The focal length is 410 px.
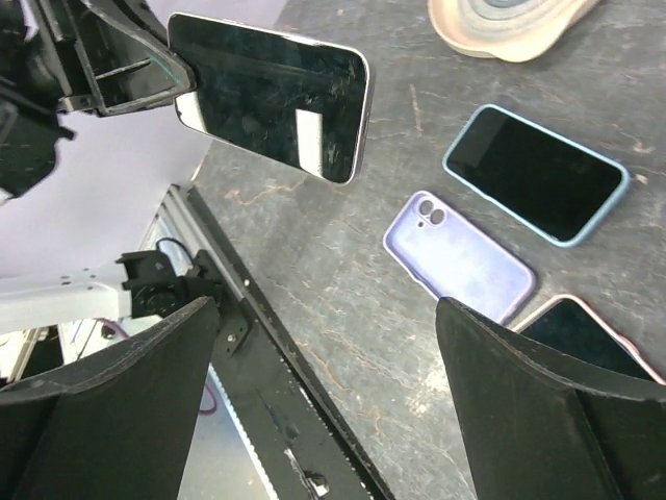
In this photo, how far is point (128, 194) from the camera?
79.7 centimetres

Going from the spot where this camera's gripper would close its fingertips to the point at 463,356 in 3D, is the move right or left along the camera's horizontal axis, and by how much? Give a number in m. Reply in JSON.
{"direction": "right", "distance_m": 0.041}

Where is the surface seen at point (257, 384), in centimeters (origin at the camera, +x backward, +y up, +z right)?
(-54.3, -17.9, -9.8)

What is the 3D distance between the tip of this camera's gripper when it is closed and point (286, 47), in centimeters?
14.2

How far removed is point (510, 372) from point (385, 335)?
0.347 m

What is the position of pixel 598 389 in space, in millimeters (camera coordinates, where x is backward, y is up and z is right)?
(-68, -23, 45)

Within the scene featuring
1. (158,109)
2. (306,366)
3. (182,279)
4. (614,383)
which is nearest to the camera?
(614,383)

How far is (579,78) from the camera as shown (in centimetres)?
35.0

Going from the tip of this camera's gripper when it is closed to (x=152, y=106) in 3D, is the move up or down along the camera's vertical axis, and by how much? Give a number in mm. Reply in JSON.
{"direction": "up", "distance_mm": 122}

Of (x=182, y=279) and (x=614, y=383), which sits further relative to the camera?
(x=182, y=279)

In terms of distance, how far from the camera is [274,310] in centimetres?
55.5

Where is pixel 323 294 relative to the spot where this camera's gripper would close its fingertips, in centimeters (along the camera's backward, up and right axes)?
(-35.3, -3.3, -0.8)

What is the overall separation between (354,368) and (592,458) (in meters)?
0.400

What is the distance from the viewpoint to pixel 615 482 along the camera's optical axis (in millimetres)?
62

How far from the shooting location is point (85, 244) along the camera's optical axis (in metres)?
0.808

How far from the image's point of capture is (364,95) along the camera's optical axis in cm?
20.0

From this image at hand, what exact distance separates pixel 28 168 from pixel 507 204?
1.382 feet

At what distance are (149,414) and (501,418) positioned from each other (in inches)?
3.27

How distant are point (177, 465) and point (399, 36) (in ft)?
1.700

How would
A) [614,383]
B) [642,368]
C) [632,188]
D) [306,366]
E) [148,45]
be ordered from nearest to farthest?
[614,383], [148,45], [642,368], [632,188], [306,366]

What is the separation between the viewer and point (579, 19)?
1.178 feet

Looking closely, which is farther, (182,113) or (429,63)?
(429,63)

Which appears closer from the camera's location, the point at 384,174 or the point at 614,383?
the point at 614,383

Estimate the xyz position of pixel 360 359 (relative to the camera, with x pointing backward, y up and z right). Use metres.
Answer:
(-0.447, -0.120, 0.032)

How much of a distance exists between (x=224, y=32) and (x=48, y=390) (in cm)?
21.7

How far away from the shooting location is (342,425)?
44.9cm

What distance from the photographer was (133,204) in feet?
2.675
